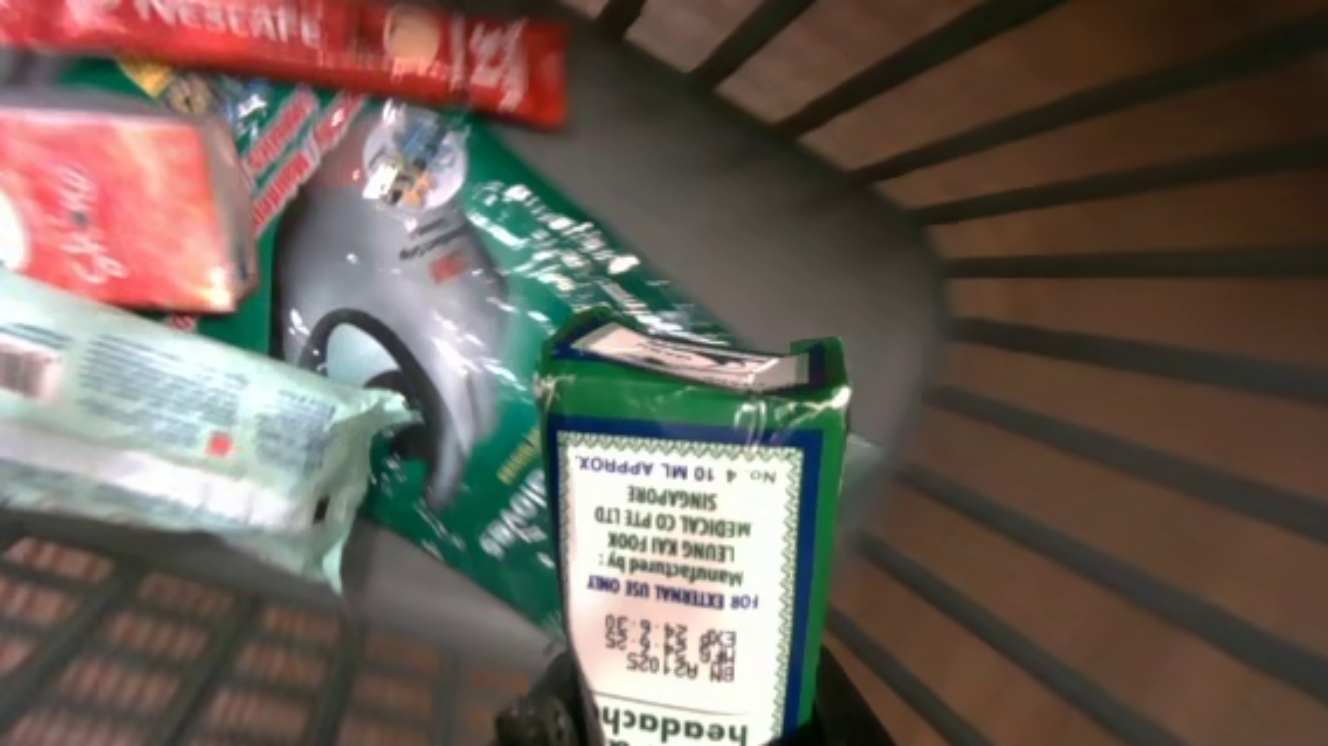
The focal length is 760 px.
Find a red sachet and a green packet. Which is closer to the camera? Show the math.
Red sachet: at (433, 57), depth ~ 23.6 cm
Green packet: at (693, 429), depth ~ 6.7 cm
Compare the depths: 6.7 < 23.6
Answer: green packet
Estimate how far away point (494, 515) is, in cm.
26.3
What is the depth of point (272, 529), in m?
0.225
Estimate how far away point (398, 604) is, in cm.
26.9
